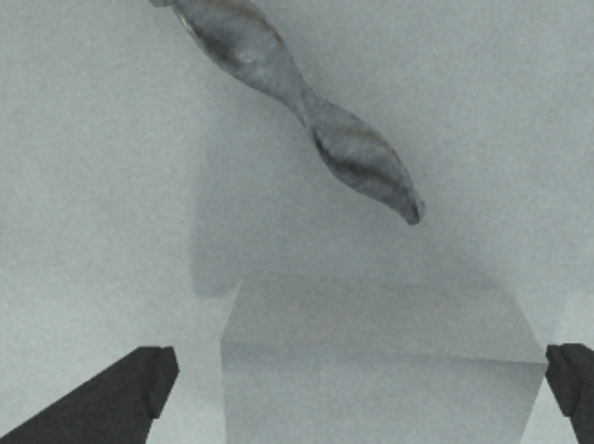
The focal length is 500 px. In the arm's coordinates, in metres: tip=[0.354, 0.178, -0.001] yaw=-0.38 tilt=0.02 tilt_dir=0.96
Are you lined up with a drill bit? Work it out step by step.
Drill bit: at (206, 8)
Going straight down, the gripper lands at: (359, 313)
Offset right in the picture ≈ -0.026 m
Offset up in the picture ≈ 0.070 m
Picture right, in the arm's axes = (cos(yaw), sin(yaw)) = (cos(-0.38), sin(-0.38)) = (0.929, -0.371)
Picture up, in the arm's axes = (-sin(yaw), cos(yaw)) = (0.371, 0.929)
Move = offset right * picture right + offset up * picture up = -0.026 * (0.929, -0.371) + 0.070 * (0.371, 0.929) = (0.002, 0.075) m
New position = tip + move = (0.354, 0.178) + (0.002, 0.075) = (0.356, 0.253) m
Distance to move = sqrt(0.002^2 + 0.075^2) = 0.075 m
Lined up (within 0.02 m)? 0.075 >= 0.02, so no
